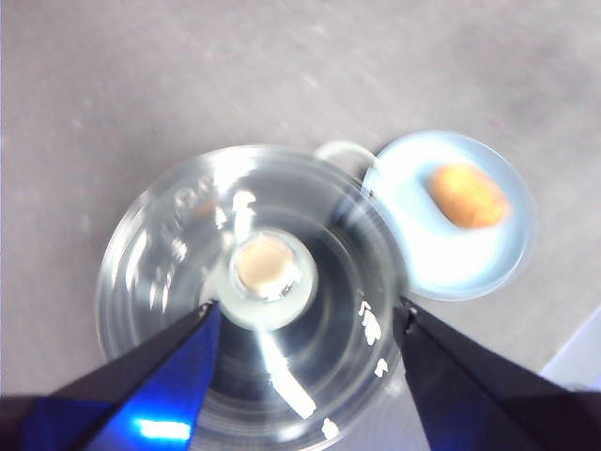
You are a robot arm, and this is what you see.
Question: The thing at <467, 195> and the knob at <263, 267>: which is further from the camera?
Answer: the thing at <467, 195>

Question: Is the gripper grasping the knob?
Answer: No, the gripper's fingers are open and not closed on the knob.

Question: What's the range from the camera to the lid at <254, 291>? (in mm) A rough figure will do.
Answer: 280 millimeters

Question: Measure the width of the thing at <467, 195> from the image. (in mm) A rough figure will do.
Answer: 63 millimeters

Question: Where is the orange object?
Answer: The orange object is on the light blue plate.

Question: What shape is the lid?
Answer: The lid is round.

